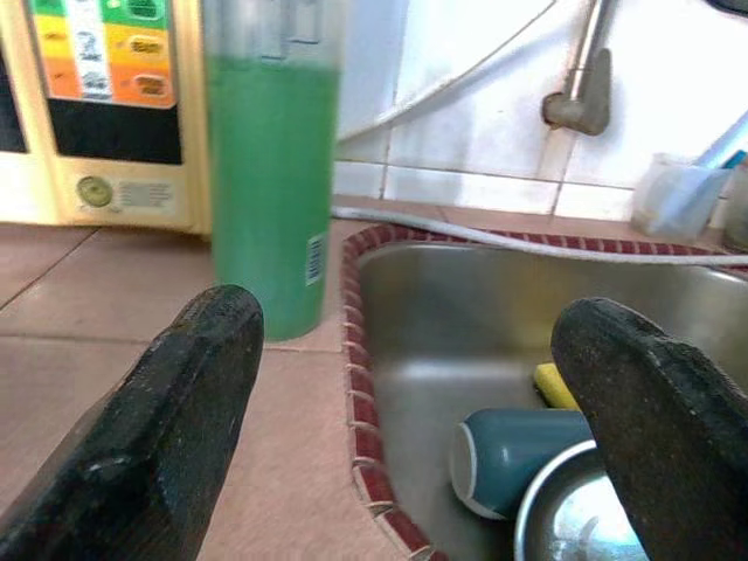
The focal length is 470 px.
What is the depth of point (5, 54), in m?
0.25
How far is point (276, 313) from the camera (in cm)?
24.1
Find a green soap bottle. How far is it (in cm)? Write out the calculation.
Location: (267, 175)
Endpoints: (210, 170), (332, 170)
Apparent size = 332 - 210 = 122 px
Physical size ≈ 5.6 cm
Depth = focal length * physical size / apparent size = 470 * 5.6 / 122 = 21.6 cm
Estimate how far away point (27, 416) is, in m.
0.18
